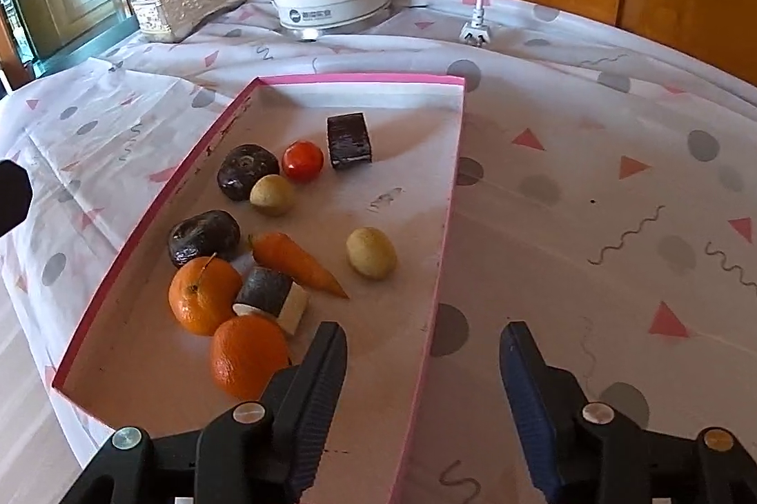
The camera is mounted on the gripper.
Estimate the camera's range to the red tomato. In cm, please. Somewhere near 27.0 cm.
For the log: distance between the pink-rimmed tray seen at (130, 367) and the red tomato seen at (302, 162)? In cm, please. Estimated: 17.0 cm.
What's the minimum gripper opening that fits around the small yellow fruit seen at (371, 255)? In cm, please. Around 3.0 cm across.
